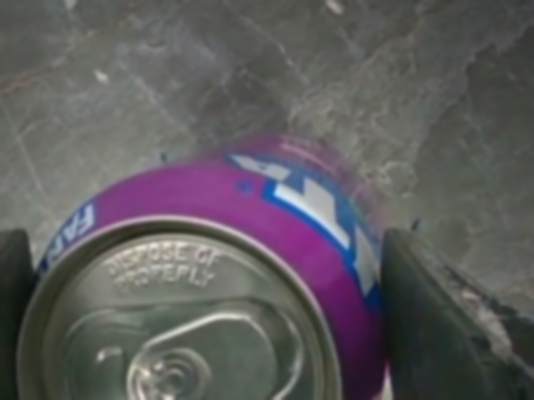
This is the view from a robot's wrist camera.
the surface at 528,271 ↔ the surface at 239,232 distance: 134 mm.
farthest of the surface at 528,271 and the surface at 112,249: The surface at 528,271.
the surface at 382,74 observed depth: 230 mm.
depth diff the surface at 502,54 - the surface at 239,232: 101 mm.
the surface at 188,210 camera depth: 127 mm.
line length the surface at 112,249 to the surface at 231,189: 22 mm.
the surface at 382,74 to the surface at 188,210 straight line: 118 mm.
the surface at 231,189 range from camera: 134 mm.
